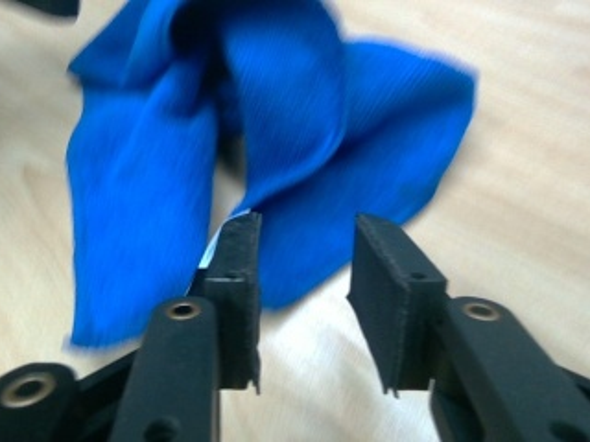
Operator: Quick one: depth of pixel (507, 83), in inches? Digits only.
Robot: 8.2
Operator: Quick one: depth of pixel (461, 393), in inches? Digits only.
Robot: 2.5
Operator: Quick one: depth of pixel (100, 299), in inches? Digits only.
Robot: 5.6
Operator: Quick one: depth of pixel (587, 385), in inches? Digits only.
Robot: 2.5
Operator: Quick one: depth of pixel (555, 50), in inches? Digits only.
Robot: 8.7
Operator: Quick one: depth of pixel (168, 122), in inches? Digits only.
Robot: 7.1
